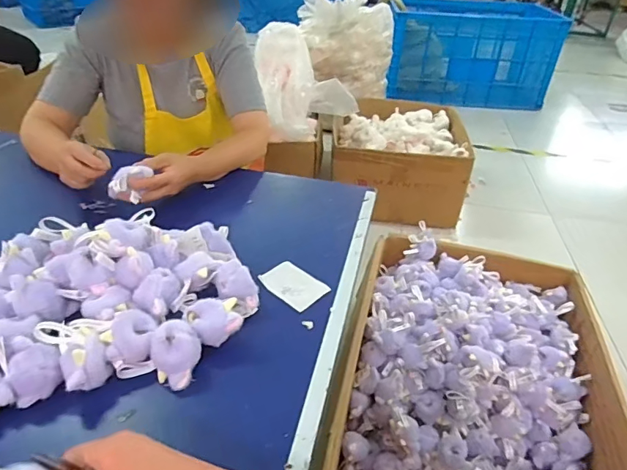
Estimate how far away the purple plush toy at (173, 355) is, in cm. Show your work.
Opposite edges: (175, 319), (175, 391)
Real span ≈ 7.6 cm
Span in the image = 391 − 319 = 72 px
Focal length ≈ 460 px
Depth = focal length × real span ÷ span in the image = 460 × 7.6 ÷ 72 = 48.6 cm
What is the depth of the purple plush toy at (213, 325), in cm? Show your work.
Opposite edges: (196, 300), (228, 338)
Real span ≈ 5.6 cm
Span in the image = √((228 − 196)² + (338 − 300)²) = 50 px
Depth = focal length × real span ÷ span in the image = 460 × 5.6 ÷ 50 = 51.5 cm
